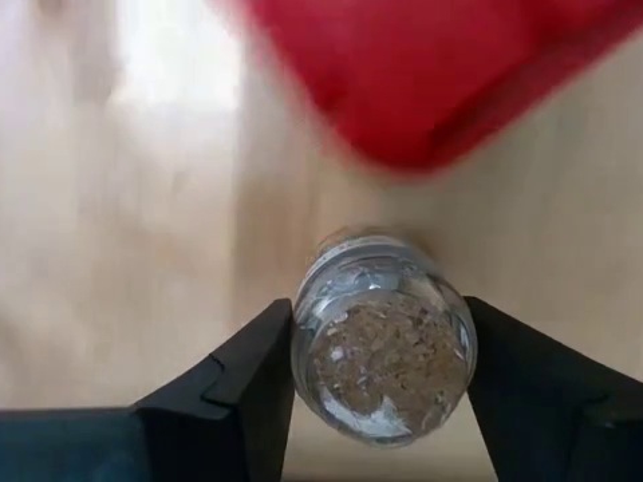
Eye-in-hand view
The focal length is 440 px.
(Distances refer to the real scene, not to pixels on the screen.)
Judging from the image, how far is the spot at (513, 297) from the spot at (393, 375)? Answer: That's roughly 7.3 cm.
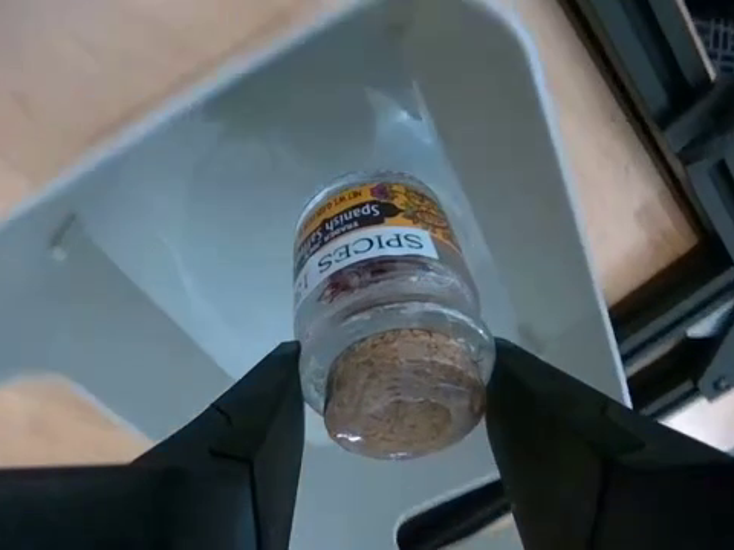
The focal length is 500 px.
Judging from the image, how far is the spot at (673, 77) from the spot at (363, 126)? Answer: That's roughly 9.8 cm.
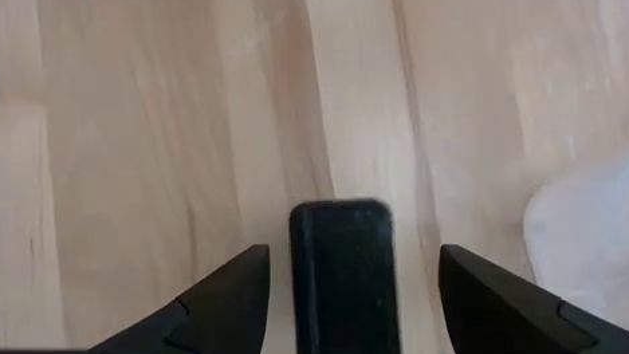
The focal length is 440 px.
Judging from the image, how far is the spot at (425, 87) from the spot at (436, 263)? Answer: That's roughly 8.5 cm.
